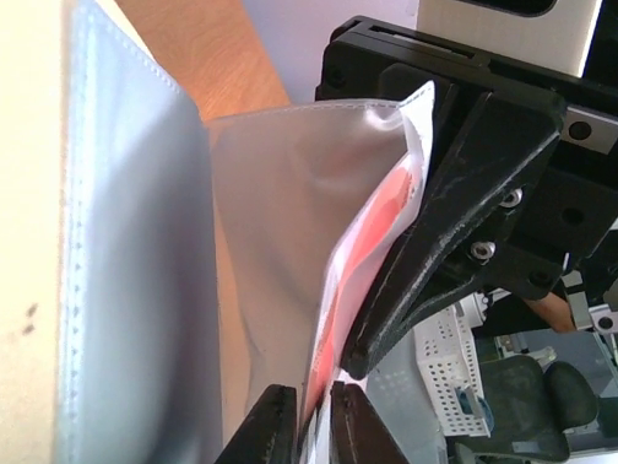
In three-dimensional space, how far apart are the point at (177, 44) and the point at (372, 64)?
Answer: about 33 cm
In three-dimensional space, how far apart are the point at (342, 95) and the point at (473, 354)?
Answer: about 101 cm
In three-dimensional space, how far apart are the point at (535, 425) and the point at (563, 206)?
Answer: about 213 cm
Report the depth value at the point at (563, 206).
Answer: about 15 cm
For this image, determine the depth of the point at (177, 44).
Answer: about 42 cm
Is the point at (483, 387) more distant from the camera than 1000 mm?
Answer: yes
